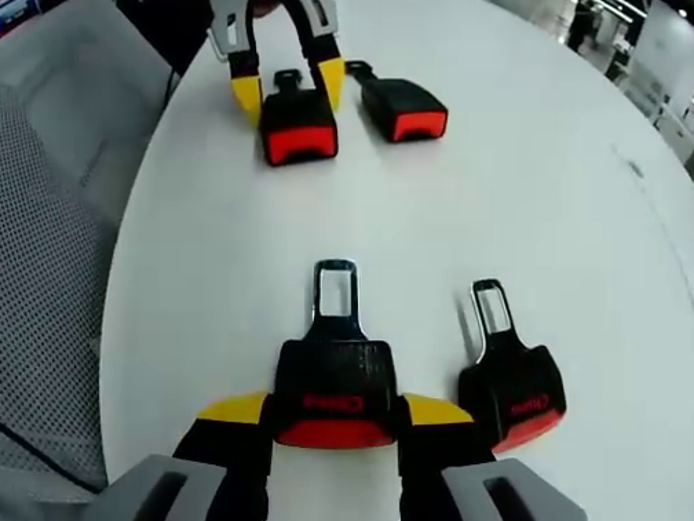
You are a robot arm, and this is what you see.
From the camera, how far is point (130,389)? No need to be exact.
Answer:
12 cm
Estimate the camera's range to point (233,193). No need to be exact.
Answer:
19 cm
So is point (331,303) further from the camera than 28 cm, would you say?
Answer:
No
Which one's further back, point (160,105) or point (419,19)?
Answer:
Point (419,19)
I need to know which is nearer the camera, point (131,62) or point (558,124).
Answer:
Point (131,62)
